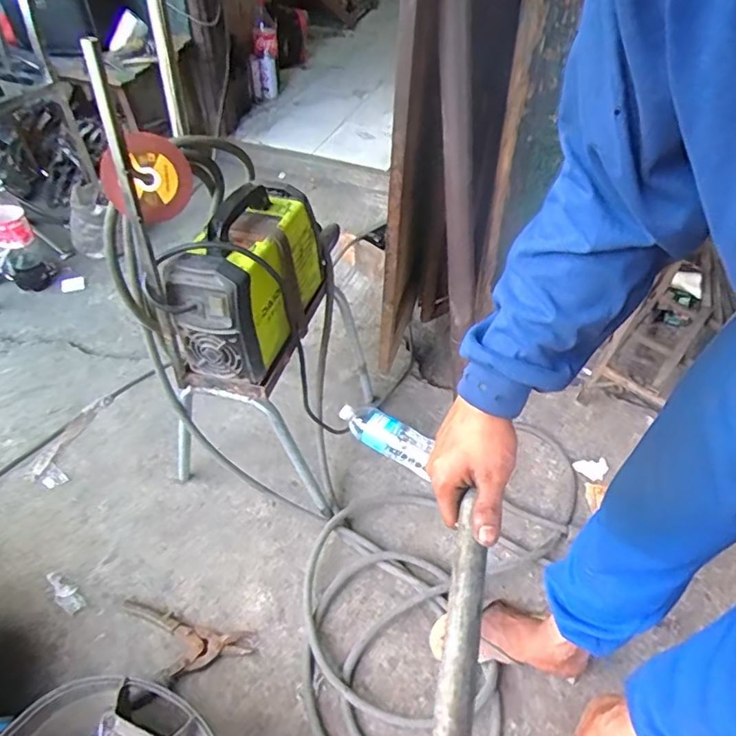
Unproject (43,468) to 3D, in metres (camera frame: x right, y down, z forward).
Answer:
(-0.626, 0.193, 1.047)

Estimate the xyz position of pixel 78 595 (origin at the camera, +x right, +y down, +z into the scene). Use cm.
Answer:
(-47.6, 37.3, 89.0)

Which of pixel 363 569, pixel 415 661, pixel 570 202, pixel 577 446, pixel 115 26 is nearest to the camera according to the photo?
pixel 570 202

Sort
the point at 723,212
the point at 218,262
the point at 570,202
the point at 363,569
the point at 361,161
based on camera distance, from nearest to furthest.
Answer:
1. the point at 723,212
2. the point at 570,202
3. the point at 218,262
4. the point at 363,569
5. the point at 361,161

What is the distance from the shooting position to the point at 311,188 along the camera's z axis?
5.974ft

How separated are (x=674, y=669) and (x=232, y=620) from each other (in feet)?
2.087

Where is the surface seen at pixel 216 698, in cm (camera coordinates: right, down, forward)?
(-22.5, 49.0, 80.4)

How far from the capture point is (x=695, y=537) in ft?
1.749

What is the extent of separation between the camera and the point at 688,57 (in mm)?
253

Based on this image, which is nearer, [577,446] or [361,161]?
[577,446]

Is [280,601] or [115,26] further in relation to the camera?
[115,26]

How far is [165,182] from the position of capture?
65.5 cm

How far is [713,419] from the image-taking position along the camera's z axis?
1.570 ft

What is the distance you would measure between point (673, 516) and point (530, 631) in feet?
1.337

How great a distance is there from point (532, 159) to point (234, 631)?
0.919 m

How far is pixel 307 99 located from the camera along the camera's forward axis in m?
2.148

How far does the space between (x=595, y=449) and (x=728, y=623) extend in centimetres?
63.0

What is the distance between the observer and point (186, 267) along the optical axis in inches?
27.32

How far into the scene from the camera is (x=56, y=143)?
5.229 ft

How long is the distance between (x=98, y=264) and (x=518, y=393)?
142.4cm

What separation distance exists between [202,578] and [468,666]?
2.280 feet

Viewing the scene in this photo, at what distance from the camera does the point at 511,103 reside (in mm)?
822

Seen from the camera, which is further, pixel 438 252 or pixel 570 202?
pixel 438 252
